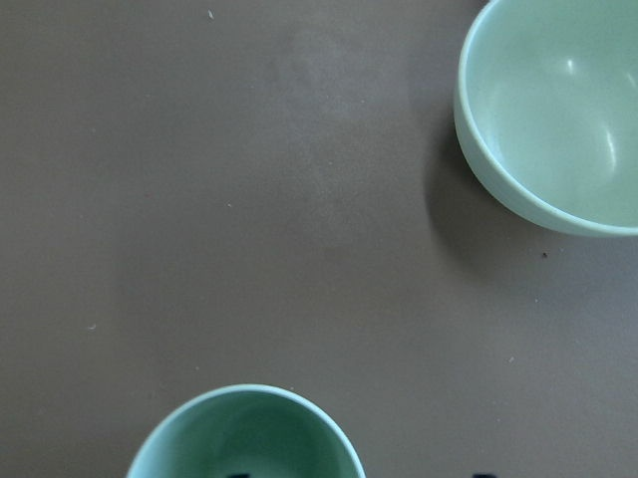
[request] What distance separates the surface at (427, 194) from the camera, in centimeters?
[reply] 24.9 cm
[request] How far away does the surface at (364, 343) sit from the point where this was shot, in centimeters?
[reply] 22.9 cm
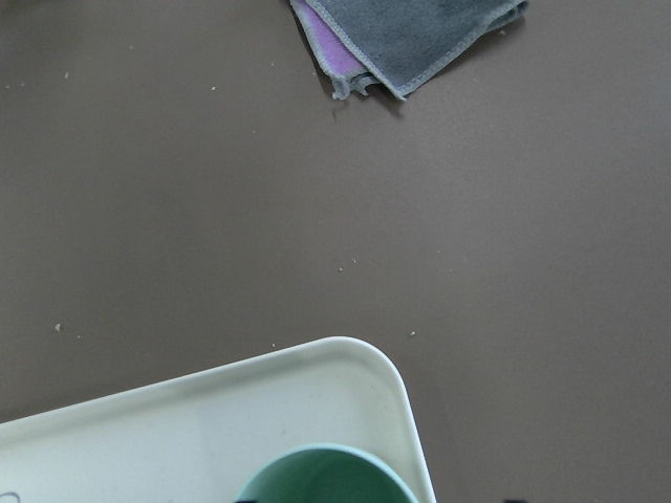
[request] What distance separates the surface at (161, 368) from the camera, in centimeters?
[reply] 27.2 cm
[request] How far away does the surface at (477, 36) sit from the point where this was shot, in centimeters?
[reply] 29.1 cm
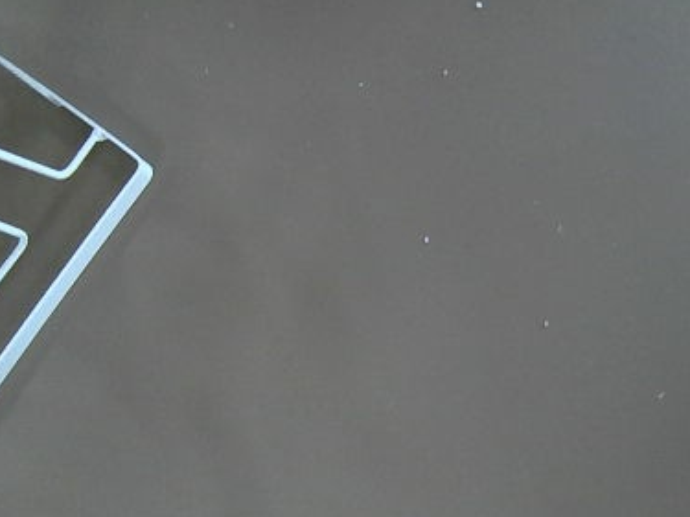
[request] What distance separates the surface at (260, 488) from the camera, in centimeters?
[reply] 37.7 cm
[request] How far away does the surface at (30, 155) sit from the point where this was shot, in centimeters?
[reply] 41.3 cm
